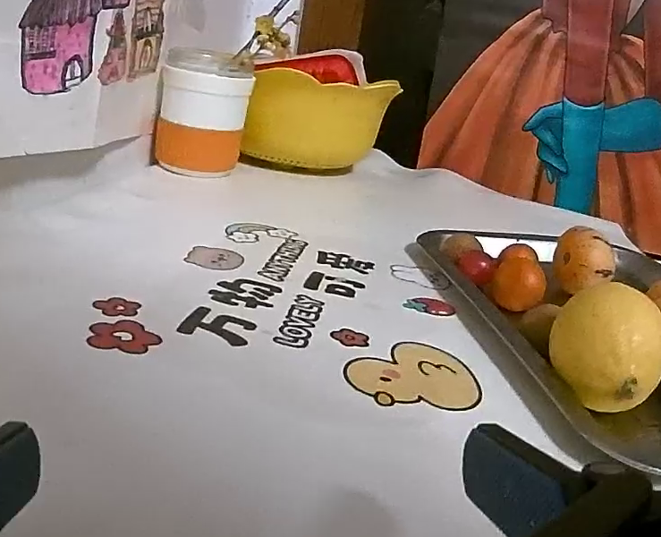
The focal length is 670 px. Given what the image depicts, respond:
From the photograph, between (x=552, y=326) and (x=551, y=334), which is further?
(x=552, y=326)

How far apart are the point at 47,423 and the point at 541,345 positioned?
23.2 centimetres

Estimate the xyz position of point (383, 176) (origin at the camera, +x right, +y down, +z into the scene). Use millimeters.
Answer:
(59, -101, 734)

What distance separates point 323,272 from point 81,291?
14.8cm

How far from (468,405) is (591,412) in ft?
0.203

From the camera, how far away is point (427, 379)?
0.281 m

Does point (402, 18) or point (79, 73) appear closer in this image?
point (79, 73)

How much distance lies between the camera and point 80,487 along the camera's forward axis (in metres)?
0.171

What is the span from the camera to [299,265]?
1.302 feet

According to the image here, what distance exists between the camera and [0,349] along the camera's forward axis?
0.227 m

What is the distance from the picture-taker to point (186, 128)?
1.819 ft

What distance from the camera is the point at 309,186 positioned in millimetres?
619

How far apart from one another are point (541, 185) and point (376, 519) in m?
0.928

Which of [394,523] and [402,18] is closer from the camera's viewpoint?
[394,523]

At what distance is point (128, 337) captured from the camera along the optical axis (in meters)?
0.263

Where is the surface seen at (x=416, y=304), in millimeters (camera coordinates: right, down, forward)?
(48, 20, 370)

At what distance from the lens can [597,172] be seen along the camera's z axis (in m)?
1.012
